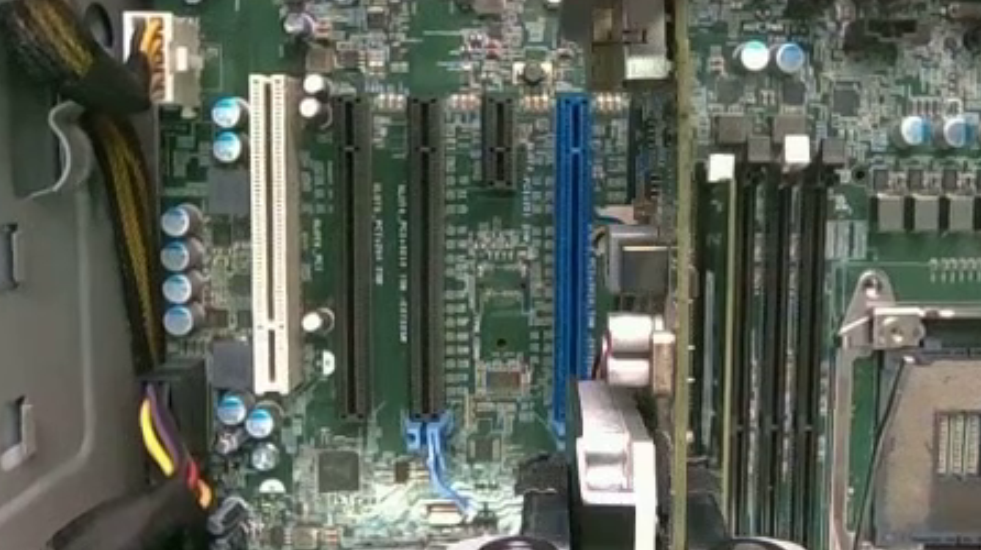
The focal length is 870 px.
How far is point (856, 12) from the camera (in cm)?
24.6
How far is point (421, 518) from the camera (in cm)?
25.1
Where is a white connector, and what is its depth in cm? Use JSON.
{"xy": [273, 95], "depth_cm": 22.8}
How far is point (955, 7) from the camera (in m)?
0.246
